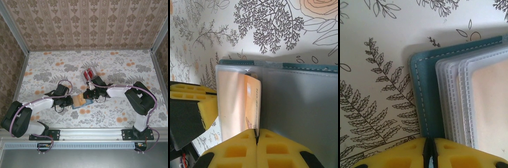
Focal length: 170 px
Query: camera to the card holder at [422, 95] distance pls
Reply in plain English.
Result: It's 8.5 centimetres away.
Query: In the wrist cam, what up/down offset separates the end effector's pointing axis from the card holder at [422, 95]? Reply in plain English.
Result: Roughly 2.9 centimetres up.
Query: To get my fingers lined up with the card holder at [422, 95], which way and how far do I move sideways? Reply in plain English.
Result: Maybe 0.5 centimetres to the left.
